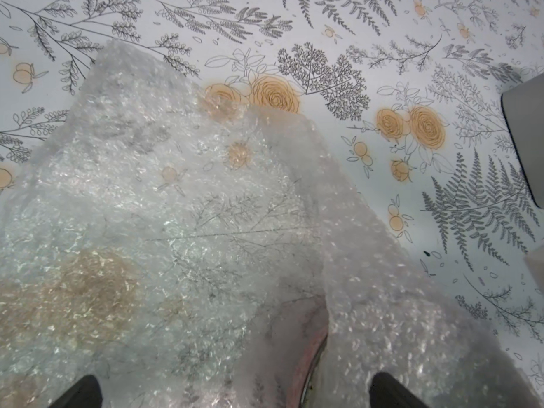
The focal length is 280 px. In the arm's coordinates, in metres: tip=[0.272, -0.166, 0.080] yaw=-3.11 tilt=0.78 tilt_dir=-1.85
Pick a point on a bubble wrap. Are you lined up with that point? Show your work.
Bubble wrap: pixel (188, 232)
Spot straight below the gripper: (199, 356)
Gap right in the image: about -0.009 m
Gap up in the image: about 0.065 m
Image right, in the arm's axes = (cos(yaw), sin(yaw)) = (cos(-3.11), sin(-3.11)) = (-1.000, -0.032)
Image up, in the arm's axes = (-sin(yaw), cos(yaw)) = (0.032, -1.000)
Move = gap right * image right + gap up * image up = -0.009 * (-1.000, -0.032) + 0.065 * (0.032, -1.000) = (0.011, -0.065) m
New position = tip + move = (0.272, -0.166) + (0.011, -0.065) = (0.283, -0.231) m
Distance to move = sqrt(0.011^2 + (-0.065)^2) = 0.066 m
Lined up (within 0.02 m)? 0.066 >= 0.02, so no
